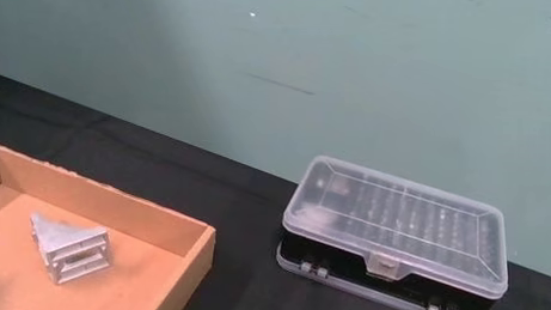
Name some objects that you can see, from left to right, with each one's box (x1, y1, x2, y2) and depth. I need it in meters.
silver metal bracket: [31, 213, 111, 284], 0.305 m
clear plastic organizer box: [283, 157, 508, 299], 0.337 m

